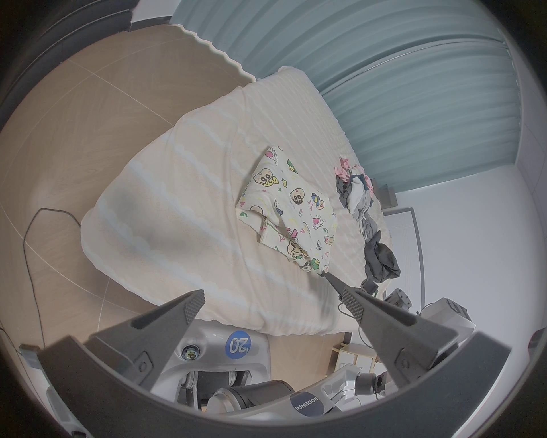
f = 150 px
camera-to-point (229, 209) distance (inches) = 10.0
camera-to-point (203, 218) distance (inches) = 8.7
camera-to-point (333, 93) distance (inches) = 40.1
